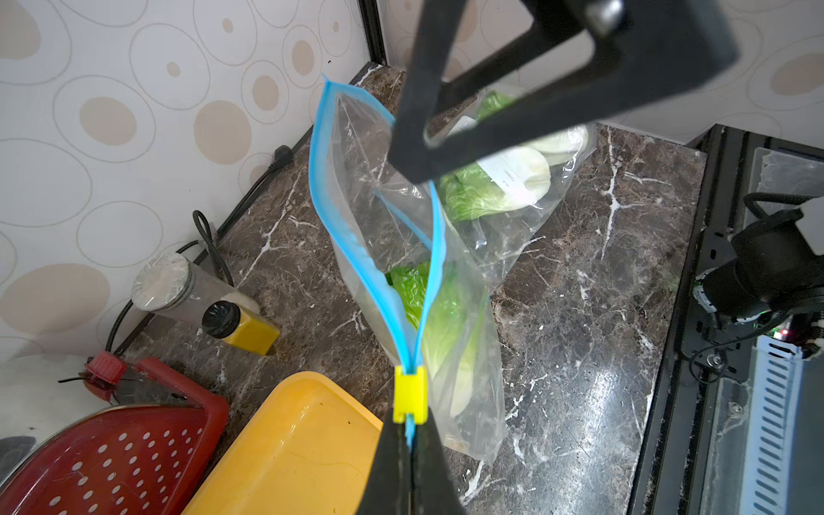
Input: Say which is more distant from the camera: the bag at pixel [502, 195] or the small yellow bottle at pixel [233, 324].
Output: The bag
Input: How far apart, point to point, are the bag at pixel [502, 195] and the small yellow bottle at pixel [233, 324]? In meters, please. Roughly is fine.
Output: 0.40 m
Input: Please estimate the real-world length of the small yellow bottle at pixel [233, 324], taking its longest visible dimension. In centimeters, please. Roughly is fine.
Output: 10 cm
